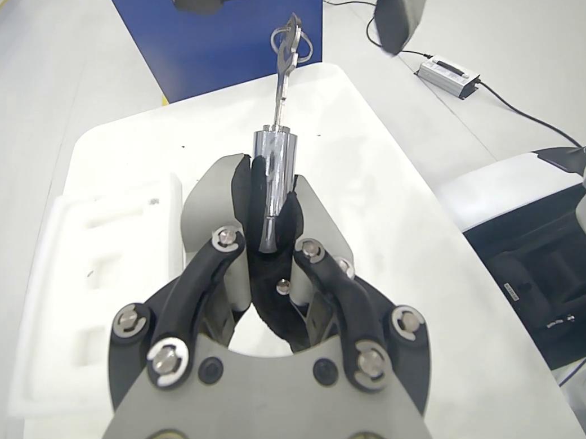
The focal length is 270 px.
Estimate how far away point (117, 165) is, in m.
0.513
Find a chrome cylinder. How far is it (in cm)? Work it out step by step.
Pixel: (275, 146)
Endpoints: (267, 252), (276, 129)
Size in the image = √((276 − 267)² + (252 − 129)²) = 123 px
Actual size ≈ 4.9 cm
Depth = focal length × actual size / size in the image = 270 × 4.9 / 123 = 10.8 cm
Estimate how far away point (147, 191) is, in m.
0.425
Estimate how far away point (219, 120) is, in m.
0.546
